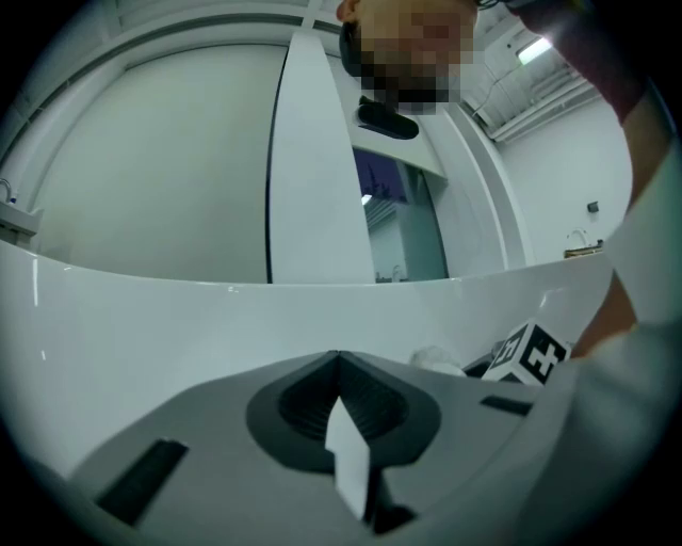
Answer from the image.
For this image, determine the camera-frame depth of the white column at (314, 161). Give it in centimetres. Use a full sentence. The distance from the camera to the white column at (314, 161) comes out to 37.1cm.
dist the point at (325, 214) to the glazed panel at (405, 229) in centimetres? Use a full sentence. The point at (325, 214) and the glazed panel at (405, 229) sit about 81.8cm from each other.
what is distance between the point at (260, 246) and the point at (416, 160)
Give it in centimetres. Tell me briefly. Straight-line distance, the point at (260, 246) to the point at (416, 160): 99.2cm.
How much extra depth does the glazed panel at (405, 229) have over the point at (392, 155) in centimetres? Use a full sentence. Compared with the point at (392, 155), the glazed panel at (405, 229) is farther from the lens by 28.6cm.
